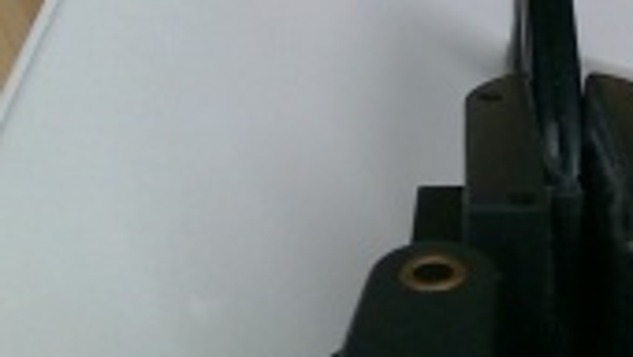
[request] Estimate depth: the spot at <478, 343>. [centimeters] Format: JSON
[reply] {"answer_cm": 6.2}
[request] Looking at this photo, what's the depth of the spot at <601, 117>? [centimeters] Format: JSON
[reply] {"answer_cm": 9.0}
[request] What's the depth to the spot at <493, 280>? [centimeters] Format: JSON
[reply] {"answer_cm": 6.8}
